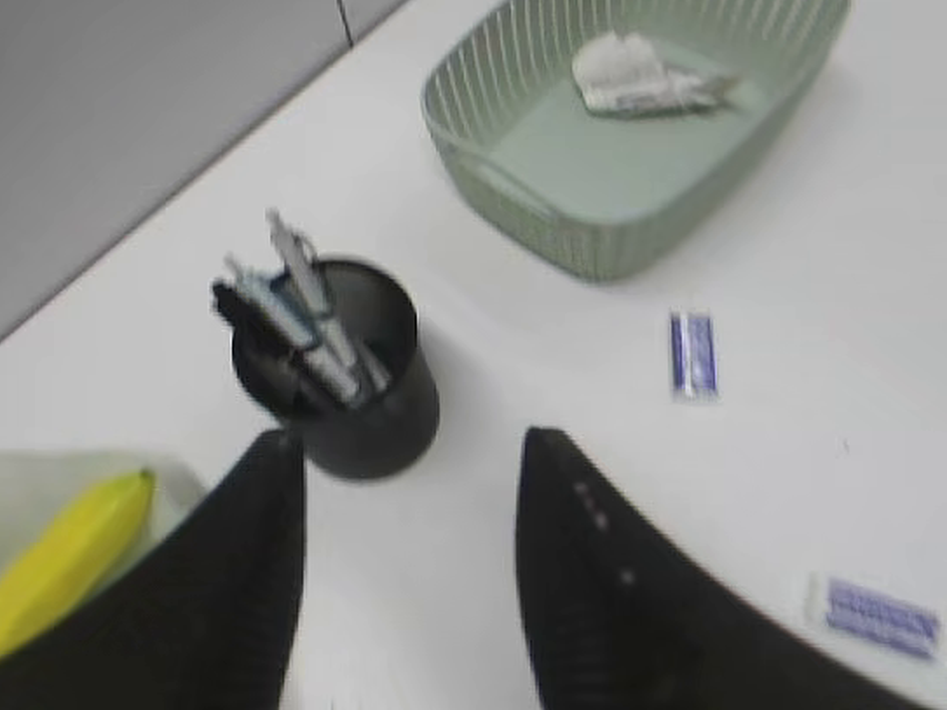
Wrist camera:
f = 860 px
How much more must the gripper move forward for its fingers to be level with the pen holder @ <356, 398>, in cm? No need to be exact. 24 centimeters
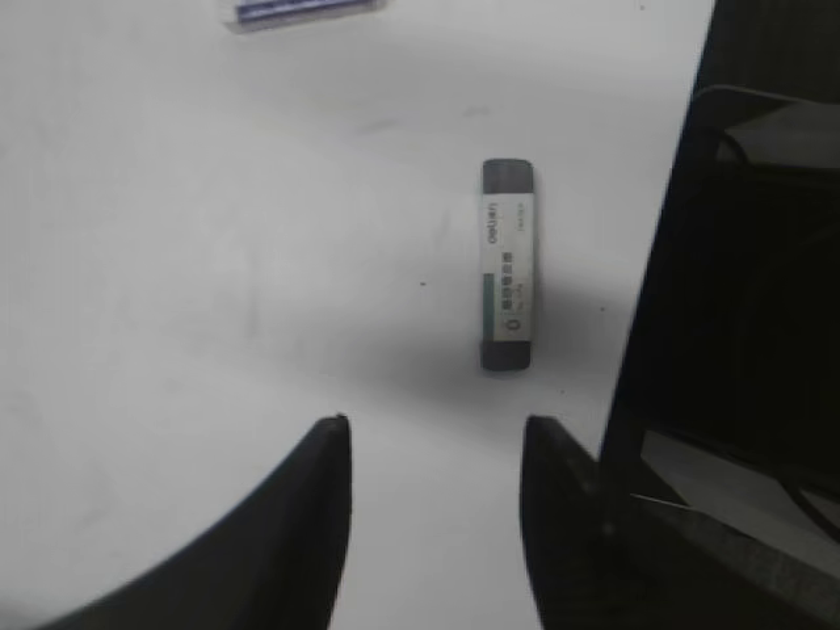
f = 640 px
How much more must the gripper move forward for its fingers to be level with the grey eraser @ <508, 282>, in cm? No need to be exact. 9 centimeters
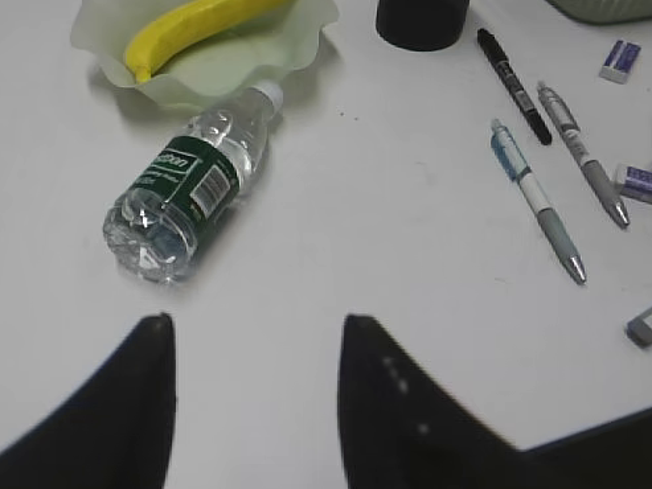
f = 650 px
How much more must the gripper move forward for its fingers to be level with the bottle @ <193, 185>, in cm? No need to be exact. 27 centimeters
